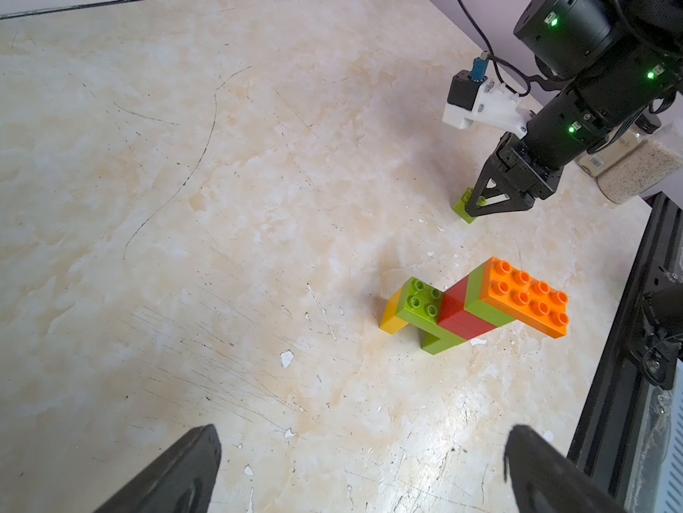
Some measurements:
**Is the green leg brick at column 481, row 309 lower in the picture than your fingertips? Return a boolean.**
False.

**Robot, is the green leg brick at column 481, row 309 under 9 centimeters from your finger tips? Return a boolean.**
false

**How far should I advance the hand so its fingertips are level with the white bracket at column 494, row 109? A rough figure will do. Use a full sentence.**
The forward distance from the fingertips along the gripper's pointing direction to the white bracket at column 494, row 109 is 31 centimeters.

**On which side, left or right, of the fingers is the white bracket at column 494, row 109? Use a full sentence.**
With the gripper as reference, the white bracket at column 494, row 109 sits to the right.

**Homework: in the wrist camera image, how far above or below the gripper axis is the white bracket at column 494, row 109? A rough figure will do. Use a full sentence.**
In the tool frame, the white bracket at column 494, row 109's up/down displacement from the approach line is 8 centimeters up.

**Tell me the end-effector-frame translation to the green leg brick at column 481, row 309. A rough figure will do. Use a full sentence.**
The TCP reaches the green leg brick at column 481, row 309 after a tool-frame translation of 9 centimeters right, 4 centimeters down and 13 centimeters forward.

